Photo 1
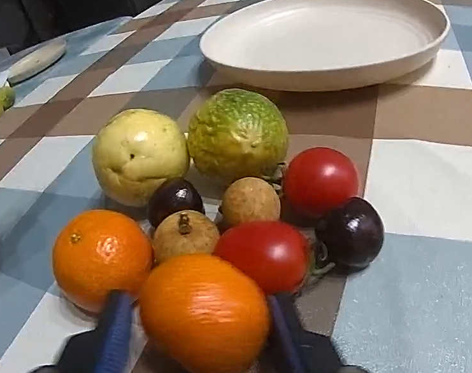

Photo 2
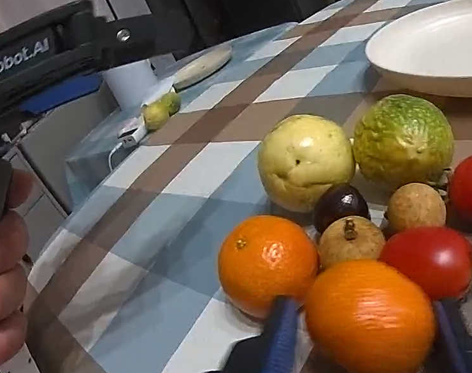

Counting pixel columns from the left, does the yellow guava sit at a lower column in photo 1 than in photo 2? yes
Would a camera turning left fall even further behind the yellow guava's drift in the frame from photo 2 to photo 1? no
